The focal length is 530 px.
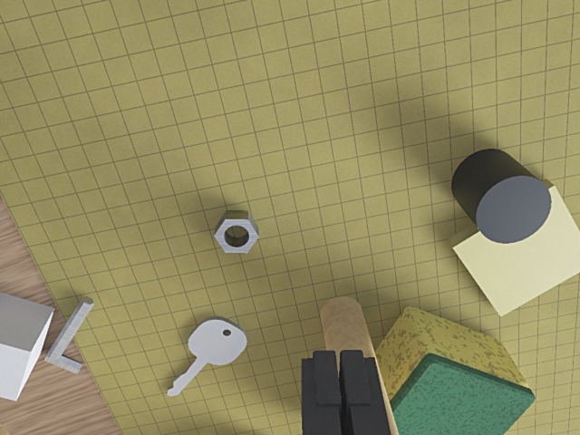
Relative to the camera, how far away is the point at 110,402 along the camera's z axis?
0.890ft

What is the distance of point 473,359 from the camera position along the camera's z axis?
23.6 centimetres

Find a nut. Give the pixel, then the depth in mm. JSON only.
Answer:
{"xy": [234, 242], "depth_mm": 227}

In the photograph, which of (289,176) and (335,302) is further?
(335,302)

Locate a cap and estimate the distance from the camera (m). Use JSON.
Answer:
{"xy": [500, 196], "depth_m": 0.197}

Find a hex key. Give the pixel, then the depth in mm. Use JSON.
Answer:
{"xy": [67, 336], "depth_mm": 244}

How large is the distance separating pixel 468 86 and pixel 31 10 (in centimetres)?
16.2

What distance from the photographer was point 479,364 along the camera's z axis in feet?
0.77

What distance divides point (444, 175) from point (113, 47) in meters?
0.14

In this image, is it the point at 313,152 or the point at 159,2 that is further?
the point at 313,152

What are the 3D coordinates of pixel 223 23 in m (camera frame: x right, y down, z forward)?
(-0.024, -0.069, 0.190)

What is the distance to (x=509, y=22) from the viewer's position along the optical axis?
196 mm

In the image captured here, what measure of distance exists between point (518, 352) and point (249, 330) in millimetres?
138

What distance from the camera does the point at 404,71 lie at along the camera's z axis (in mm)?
202

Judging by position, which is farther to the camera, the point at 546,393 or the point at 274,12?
the point at 546,393

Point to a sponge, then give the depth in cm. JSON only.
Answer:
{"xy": [449, 378], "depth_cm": 22.4}

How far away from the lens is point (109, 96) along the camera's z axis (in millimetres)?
200

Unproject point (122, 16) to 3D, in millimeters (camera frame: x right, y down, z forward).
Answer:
(-59, -71, 187)

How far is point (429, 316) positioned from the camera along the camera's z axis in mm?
251

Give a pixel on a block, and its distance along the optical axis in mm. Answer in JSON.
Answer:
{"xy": [20, 341], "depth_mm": 220}

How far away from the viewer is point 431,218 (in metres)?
0.23

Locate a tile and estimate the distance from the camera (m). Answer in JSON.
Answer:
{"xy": [523, 260], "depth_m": 0.238}

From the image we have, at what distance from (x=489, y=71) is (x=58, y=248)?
191 mm
